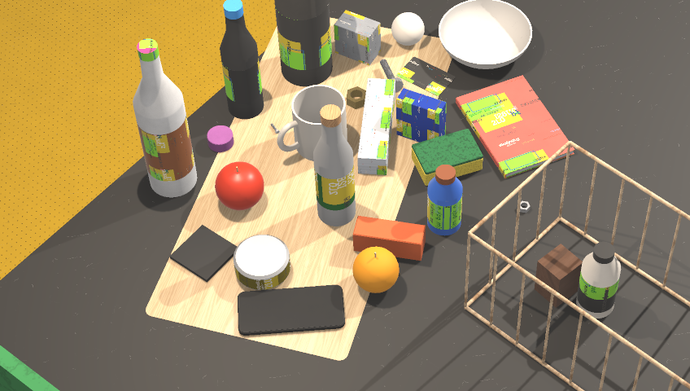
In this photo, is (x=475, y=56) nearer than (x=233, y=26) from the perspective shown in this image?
No

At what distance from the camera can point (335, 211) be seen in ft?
7.27

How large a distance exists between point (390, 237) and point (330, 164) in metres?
0.15

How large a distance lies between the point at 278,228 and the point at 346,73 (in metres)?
0.35

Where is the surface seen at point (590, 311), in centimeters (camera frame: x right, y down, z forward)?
(35.9, 17.0, 211.1)

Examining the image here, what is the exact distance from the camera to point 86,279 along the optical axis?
7.210ft

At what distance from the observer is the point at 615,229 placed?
2.15 m

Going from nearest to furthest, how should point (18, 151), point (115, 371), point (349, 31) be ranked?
point (115, 371)
point (349, 31)
point (18, 151)

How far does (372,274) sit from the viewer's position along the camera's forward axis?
6.946 feet

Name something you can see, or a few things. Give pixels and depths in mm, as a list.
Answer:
- bolt (390, 75): 2418 mm
- cylinder (220, 138): 2341 mm

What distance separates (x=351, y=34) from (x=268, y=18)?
115.0cm

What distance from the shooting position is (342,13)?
244.7 centimetres

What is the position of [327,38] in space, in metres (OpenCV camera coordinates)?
(-0.029, -0.259, 2.381)

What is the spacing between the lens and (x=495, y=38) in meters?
2.49

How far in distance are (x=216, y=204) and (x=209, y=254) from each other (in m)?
0.10

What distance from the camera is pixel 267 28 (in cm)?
352.5

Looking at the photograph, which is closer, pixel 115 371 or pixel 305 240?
pixel 115 371

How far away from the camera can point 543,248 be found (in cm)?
220.5
